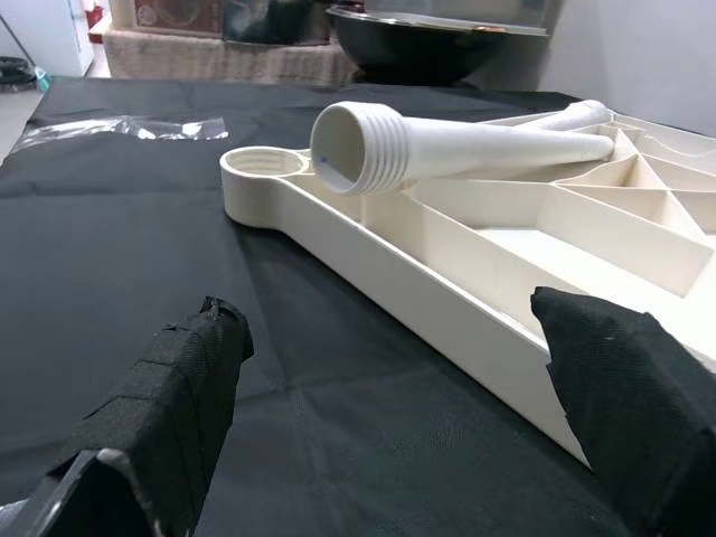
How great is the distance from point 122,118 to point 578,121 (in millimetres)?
423

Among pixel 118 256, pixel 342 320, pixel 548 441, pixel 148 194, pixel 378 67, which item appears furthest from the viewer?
pixel 378 67

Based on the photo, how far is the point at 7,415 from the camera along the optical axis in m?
0.155

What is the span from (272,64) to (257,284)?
881 millimetres

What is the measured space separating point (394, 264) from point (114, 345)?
0.401 ft

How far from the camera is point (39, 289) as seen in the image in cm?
20.9

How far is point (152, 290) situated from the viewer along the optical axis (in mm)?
217

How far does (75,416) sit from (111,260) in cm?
9.9

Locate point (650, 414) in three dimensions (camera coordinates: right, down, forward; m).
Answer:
(0.043, 0.022, 0.067)

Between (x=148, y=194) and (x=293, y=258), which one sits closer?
(x=293, y=258)

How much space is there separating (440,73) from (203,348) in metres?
0.836

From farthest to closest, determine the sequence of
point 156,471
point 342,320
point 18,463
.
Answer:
point 342,320 > point 18,463 > point 156,471

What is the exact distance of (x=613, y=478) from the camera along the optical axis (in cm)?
7.5

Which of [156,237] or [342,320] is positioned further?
[156,237]

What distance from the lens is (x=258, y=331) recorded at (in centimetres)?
20.1

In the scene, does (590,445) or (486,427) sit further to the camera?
(486,427)

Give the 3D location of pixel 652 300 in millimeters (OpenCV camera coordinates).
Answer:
(161, 17, 247)

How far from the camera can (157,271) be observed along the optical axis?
229 mm

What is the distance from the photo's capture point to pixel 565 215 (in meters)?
0.291

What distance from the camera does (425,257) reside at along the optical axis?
0.820 feet

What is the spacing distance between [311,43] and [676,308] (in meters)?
0.990

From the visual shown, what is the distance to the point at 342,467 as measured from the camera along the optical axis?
0.151 m

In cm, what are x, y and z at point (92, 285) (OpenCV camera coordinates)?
(-12.8, 0.8, 21.5)
